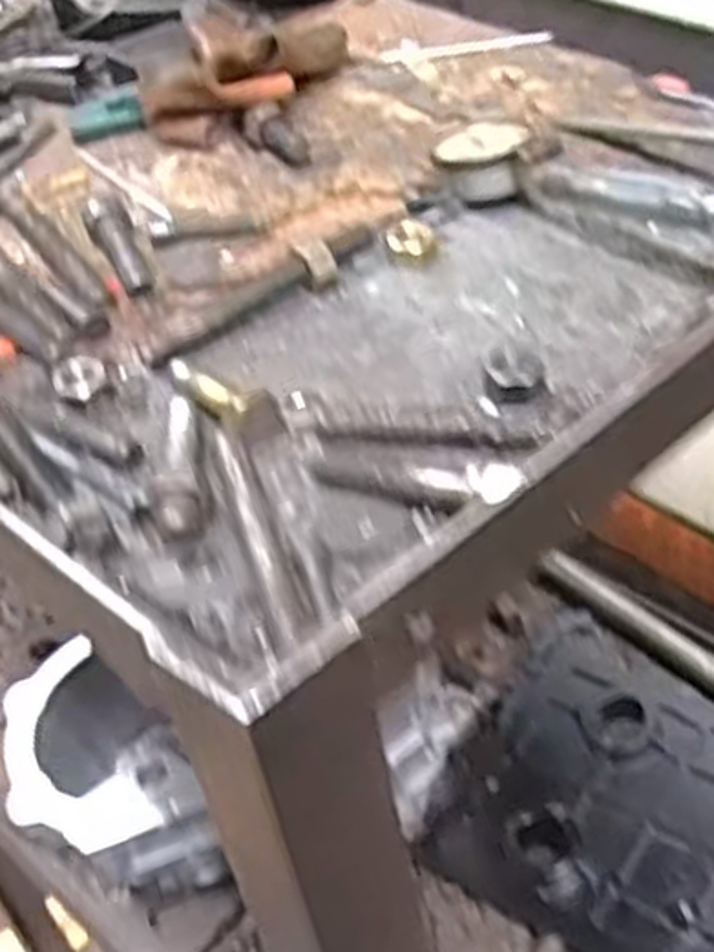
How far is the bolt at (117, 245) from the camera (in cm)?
63.1
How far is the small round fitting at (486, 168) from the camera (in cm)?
66.4
